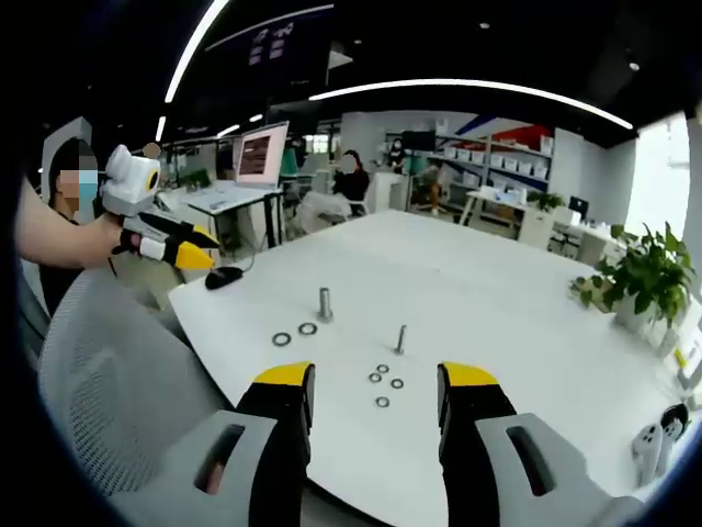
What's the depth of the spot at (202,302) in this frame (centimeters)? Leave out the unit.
43.0
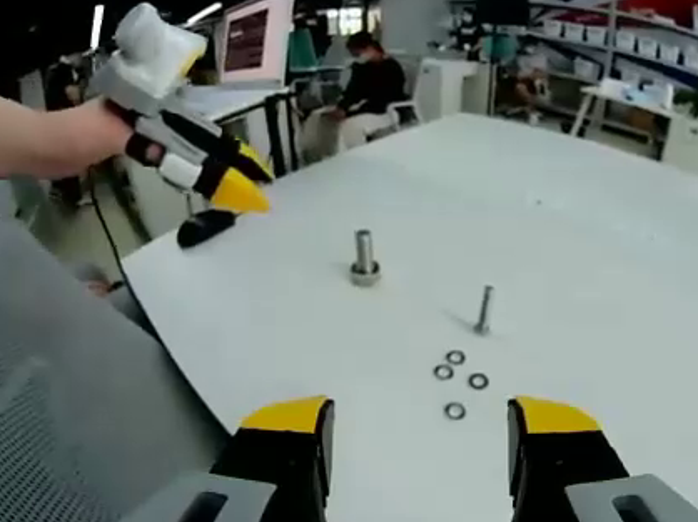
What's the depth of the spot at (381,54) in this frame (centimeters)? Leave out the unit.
214.3
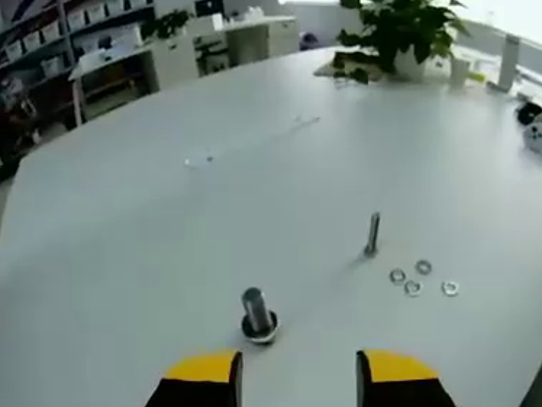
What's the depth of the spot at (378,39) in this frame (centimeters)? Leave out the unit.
76.3
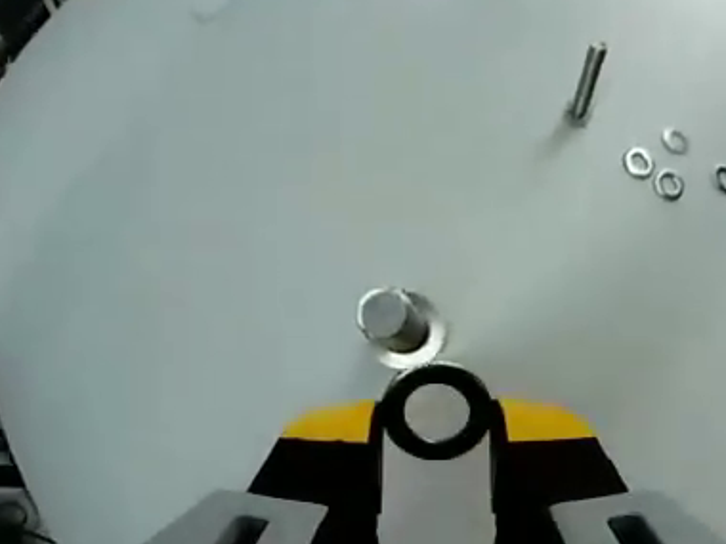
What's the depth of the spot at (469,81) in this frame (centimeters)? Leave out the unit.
22.7
